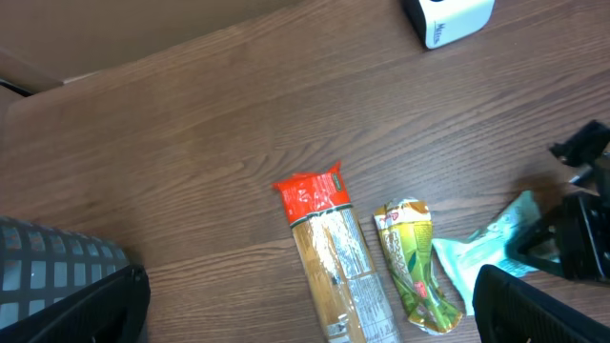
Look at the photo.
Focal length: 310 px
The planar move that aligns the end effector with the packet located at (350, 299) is 4.8 cm right and 20.0 cm down.
